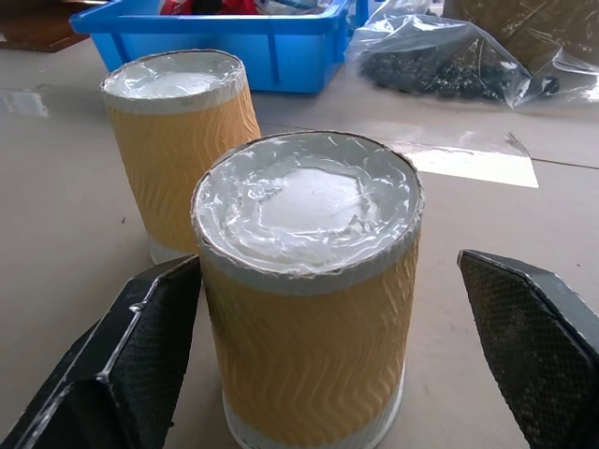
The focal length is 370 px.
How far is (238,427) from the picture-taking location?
11.0 cm

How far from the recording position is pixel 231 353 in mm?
93

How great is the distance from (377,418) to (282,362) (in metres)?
0.043

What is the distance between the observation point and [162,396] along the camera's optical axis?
6.9 cm

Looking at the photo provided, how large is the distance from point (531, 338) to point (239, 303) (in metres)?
0.059

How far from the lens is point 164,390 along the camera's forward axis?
0.228 feet

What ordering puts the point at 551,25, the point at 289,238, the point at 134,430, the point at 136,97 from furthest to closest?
the point at 551,25 → the point at 136,97 → the point at 289,238 → the point at 134,430

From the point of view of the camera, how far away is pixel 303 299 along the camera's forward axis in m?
0.075

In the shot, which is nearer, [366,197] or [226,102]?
[366,197]

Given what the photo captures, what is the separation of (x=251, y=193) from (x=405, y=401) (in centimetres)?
8.8

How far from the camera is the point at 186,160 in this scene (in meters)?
0.142

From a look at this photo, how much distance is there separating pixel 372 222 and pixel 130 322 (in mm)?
55

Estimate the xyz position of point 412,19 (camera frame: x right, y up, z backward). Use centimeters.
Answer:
(9.5, 16.5, -29.4)

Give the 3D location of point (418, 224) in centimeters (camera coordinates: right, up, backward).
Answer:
(2.9, 0.0, -8.6)

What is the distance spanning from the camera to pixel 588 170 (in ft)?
0.714

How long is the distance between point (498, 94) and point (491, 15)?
0.200 ft

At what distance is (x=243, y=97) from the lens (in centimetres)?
15.2

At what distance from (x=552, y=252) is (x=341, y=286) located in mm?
147

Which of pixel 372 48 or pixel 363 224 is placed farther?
pixel 372 48

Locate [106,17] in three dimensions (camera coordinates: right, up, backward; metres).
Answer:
(-0.165, 0.182, -0.320)

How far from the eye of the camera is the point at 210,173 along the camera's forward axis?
0.092m

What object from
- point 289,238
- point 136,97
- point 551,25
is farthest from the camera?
point 551,25

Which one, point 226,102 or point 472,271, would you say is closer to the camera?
point 472,271
